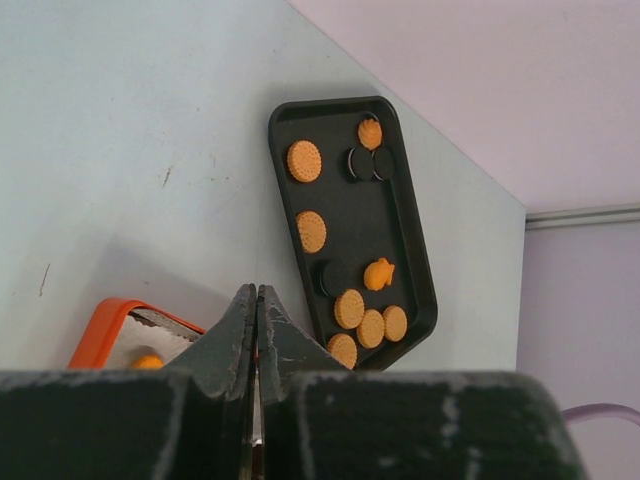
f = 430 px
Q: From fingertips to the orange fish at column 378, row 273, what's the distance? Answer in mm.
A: 437
